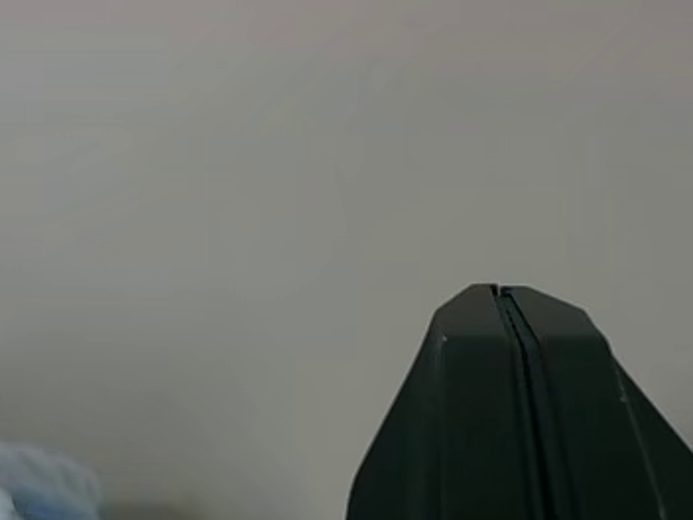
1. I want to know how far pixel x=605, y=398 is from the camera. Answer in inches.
2.6
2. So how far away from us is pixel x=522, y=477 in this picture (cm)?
6.2
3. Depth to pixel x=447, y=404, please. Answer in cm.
6.7
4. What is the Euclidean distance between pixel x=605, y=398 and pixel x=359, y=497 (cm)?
2.3
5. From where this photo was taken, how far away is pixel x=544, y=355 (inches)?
2.8
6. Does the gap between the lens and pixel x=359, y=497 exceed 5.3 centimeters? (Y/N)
Y.
